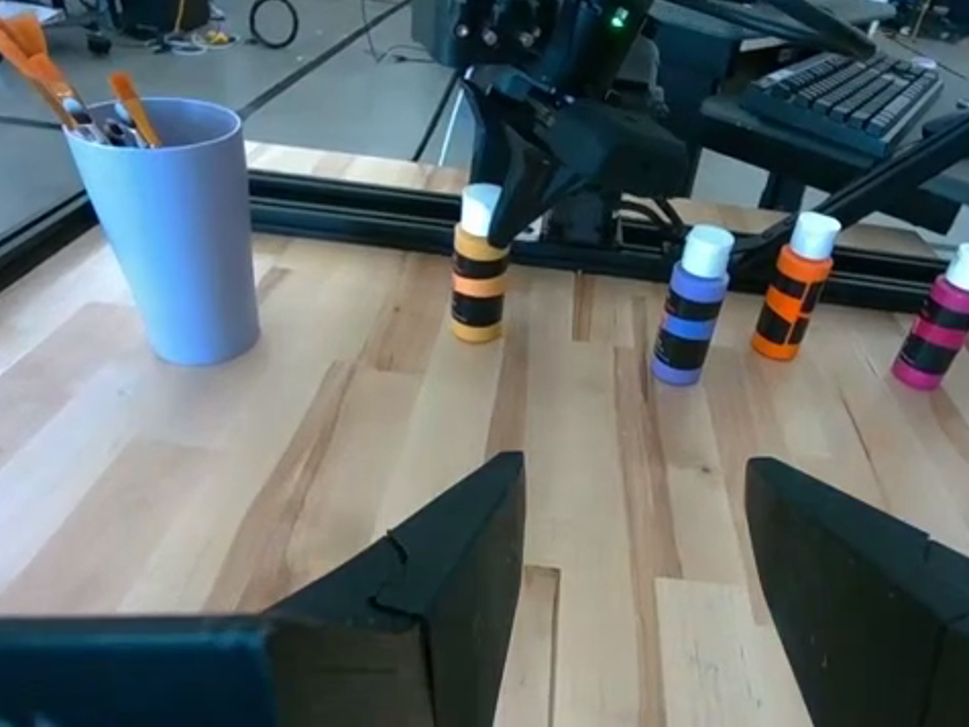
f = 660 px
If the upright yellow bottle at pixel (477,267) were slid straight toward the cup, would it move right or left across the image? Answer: left
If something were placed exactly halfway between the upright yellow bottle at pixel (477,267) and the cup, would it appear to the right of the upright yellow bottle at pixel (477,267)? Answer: no
